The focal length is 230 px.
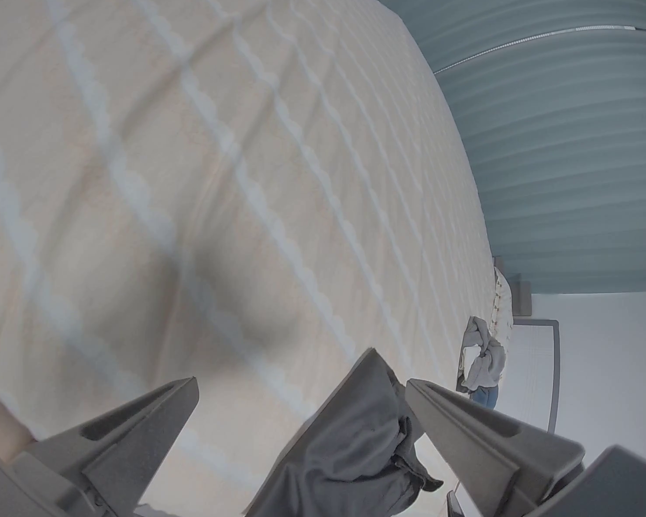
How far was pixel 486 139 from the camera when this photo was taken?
3.603 feet

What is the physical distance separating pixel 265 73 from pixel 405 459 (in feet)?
1.68

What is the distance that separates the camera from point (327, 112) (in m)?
0.24

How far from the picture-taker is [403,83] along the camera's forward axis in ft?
1.48

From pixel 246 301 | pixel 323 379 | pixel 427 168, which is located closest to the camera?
pixel 246 301

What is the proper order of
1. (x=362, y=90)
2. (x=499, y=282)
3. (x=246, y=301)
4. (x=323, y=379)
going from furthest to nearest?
1. (x=499, y=282)
2. (x=362, y=90)
3. (x=323, y=379)
4. (x=246, y=301)

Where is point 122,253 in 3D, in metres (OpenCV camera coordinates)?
(-0.108, -0.005, 0.095)

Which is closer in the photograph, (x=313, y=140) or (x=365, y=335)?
(x=313, y=140)

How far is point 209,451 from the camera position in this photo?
11.1 centimetres

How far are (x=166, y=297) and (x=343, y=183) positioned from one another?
0.20m

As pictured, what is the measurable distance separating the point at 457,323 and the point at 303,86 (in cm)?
59.8

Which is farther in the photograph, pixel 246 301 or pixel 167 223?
pixel 246 301

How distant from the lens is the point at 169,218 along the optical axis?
116 millimetres

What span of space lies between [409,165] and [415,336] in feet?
0.94

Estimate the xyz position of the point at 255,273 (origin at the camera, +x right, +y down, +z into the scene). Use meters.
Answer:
(-0.049, 0.011, 0.159)

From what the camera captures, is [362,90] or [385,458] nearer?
[385,458]

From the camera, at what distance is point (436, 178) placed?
48.7 centimetres

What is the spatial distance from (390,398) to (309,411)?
0.11 metres

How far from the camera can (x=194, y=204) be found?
129mm

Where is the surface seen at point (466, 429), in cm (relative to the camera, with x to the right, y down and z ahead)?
(4.4, 4.9, 5.0)

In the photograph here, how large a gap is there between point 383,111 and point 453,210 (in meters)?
0.37

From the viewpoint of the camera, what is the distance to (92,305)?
0.264 ft

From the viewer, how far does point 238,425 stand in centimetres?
13.0
